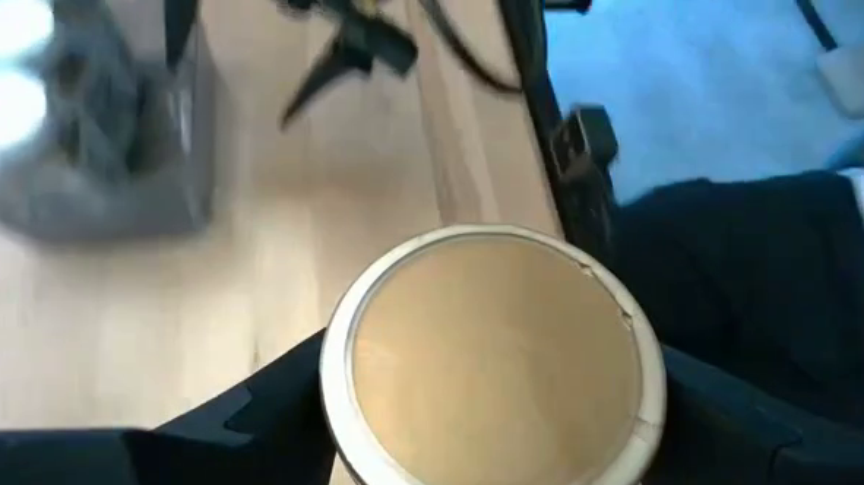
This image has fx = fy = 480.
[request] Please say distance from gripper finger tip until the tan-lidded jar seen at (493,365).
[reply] The separation between the fingertips and the tan-lidded jar seen at (493,365) measures 2.8 cm.
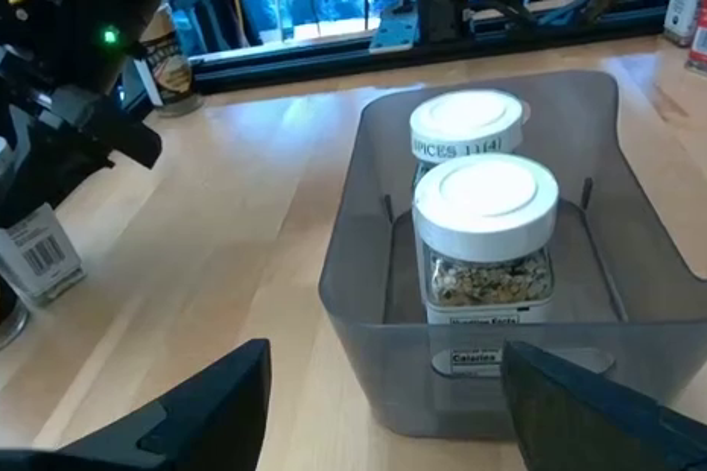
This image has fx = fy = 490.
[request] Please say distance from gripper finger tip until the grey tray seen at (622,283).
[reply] The separation between the fingertips and the grey tray seen at (622,283) measures 20.3 cm.
